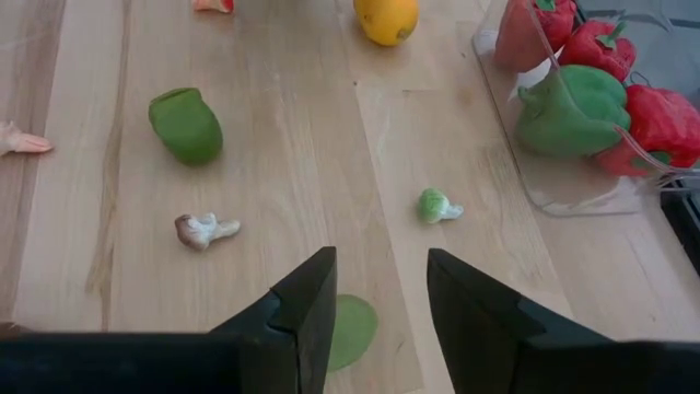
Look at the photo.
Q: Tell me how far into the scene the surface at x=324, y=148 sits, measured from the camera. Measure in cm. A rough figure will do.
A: 29cm
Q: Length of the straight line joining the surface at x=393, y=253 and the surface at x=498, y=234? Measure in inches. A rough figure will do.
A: 4in
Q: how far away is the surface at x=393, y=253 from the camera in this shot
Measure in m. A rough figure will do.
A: 0.27m
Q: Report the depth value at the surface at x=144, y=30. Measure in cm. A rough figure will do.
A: 30cm
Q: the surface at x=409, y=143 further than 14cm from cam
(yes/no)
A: Yes
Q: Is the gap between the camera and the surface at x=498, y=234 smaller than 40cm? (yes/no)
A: Yes
